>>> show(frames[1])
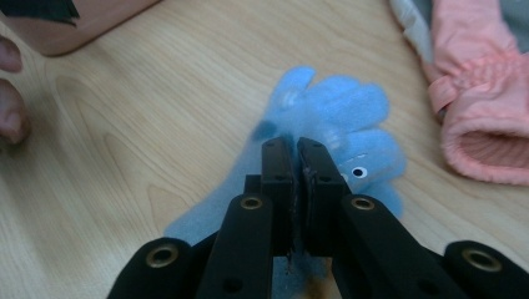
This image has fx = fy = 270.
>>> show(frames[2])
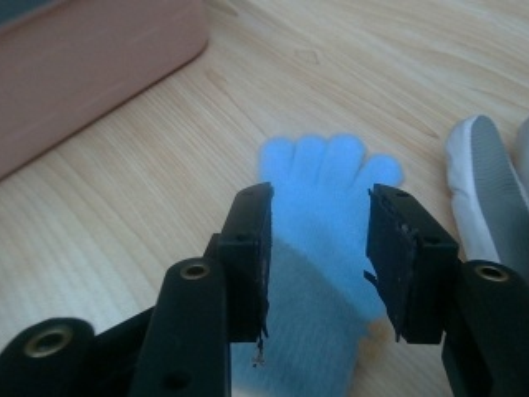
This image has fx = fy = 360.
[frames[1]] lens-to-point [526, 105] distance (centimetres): 12.8
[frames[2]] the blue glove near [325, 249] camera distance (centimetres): 15.9
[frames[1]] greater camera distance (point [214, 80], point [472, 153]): point [214, 80]
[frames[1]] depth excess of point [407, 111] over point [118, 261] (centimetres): 3.7
